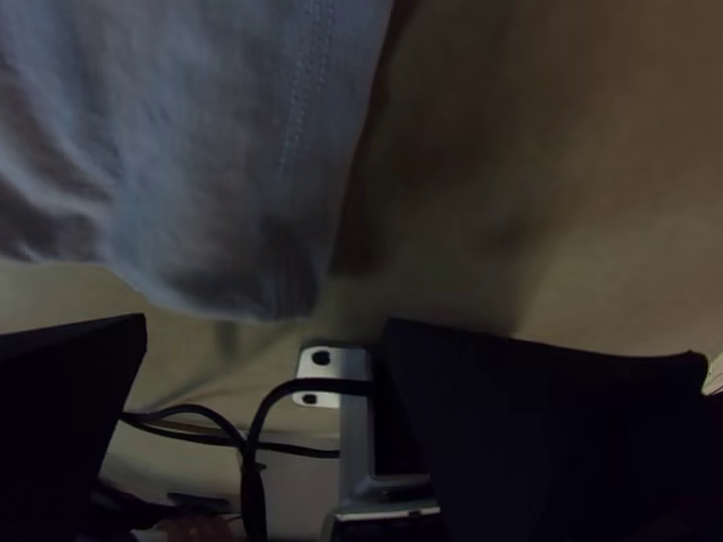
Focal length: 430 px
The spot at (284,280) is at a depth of 12 cm.
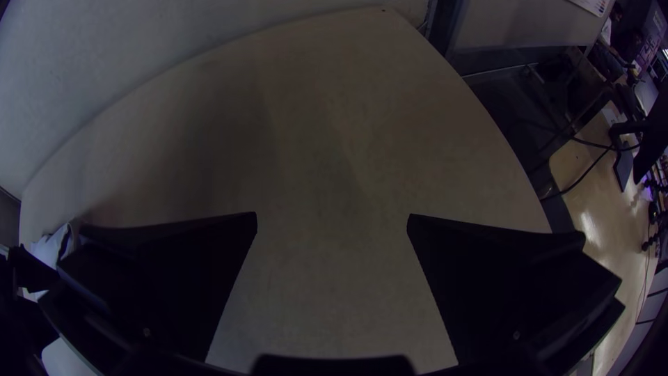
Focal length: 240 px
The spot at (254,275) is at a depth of 17 cm.
